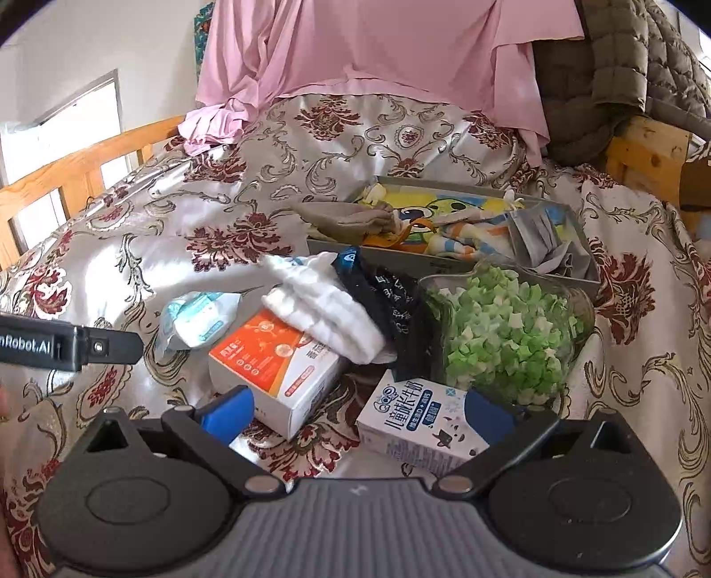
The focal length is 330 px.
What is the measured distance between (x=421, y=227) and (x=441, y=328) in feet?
0.623

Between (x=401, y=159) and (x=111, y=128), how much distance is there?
1513 mm

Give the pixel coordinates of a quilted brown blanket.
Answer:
(612, 70)

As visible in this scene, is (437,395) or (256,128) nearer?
(437,395)

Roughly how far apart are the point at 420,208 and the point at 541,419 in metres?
0.490

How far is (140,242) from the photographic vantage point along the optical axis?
312mm

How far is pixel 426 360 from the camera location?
23.9 centimetres

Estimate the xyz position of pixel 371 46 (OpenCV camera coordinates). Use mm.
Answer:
(37, -824, 792)

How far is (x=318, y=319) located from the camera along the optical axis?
0.249m

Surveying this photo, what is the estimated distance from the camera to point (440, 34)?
746mm

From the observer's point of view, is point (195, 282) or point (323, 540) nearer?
point (323, 540)

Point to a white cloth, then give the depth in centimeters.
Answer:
[325, 306], 24.9 centimeters

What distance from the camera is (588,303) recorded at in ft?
0.797

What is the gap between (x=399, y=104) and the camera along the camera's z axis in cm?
66.6

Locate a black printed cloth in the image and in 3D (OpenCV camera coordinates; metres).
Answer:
(395,306), at (0.028, -0.002, 0.258)

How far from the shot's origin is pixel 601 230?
0.362 meters

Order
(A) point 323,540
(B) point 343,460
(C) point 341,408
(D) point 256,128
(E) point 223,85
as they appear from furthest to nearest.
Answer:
(E) point 223,85 > (D) point 256,128 > (C) point 341,408 > (B) point 343,460 > (A) point 323,540

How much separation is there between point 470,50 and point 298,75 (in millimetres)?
556

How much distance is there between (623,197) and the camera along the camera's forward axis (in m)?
0.386

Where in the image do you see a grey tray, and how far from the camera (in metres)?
[449, 264], 0.336 metres

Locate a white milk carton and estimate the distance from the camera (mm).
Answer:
[422, 427], 201 mm

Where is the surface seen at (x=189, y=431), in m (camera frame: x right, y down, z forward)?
(-0.044, 0.032, 0.073)

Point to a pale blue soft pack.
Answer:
(201, 312)
